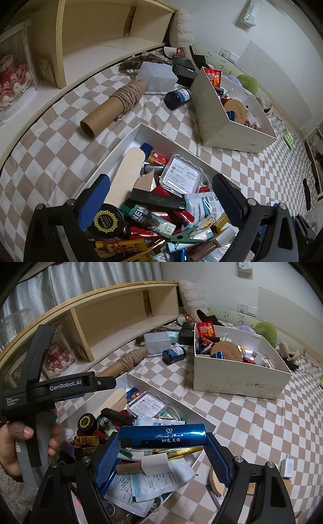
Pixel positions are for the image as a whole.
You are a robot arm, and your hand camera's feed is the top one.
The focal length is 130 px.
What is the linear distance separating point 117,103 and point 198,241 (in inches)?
11.28

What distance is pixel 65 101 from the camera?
0.792 feet

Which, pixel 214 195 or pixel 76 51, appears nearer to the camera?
pixel 214 195

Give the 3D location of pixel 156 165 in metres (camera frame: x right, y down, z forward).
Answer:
(-0.009, 0.062, 0.225)

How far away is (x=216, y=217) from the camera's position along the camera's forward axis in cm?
17.2

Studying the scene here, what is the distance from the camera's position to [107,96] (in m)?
0.293

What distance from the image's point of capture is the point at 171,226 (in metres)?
0.138

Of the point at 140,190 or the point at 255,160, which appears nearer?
the point at 140,190

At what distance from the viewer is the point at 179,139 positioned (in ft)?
1.018

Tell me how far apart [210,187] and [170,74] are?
31.7cm

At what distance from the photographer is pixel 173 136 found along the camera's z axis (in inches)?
12.09

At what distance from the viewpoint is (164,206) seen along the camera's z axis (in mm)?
152

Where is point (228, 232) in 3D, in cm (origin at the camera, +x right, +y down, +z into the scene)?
(11.0, 16.2, 13.6)

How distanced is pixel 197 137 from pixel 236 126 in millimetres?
112

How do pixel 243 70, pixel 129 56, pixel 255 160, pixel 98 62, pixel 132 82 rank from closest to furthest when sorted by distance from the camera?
1. pixel 132 82
2. pixel 98 62
3. pixel 255 160
4. pixel 129 56
5. pixel 243 70

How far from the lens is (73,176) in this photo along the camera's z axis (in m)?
0.163

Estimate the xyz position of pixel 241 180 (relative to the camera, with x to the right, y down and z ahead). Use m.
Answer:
(0.237, 0.141, 0.302)

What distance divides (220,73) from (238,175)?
344mm

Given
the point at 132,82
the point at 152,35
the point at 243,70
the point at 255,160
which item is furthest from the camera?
the point at 243,70

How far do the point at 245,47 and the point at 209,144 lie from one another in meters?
1.012

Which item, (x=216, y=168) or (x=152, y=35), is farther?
(x=152, y=35)

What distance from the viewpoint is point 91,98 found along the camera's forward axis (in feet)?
0.903

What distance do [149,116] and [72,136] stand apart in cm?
18.3
